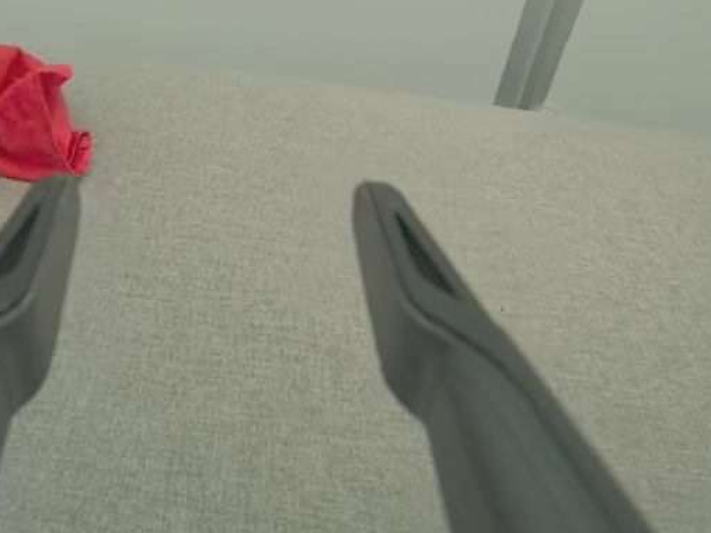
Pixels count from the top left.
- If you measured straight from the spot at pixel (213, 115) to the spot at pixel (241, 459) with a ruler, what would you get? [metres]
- 0.247 m.
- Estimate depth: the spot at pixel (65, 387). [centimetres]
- 24.3 cm.
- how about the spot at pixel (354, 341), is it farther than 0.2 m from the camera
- Yes.
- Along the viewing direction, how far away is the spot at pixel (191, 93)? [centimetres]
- 44.8 cm.
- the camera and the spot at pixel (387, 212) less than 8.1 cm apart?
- No.
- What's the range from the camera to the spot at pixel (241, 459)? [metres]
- 0.244 m.
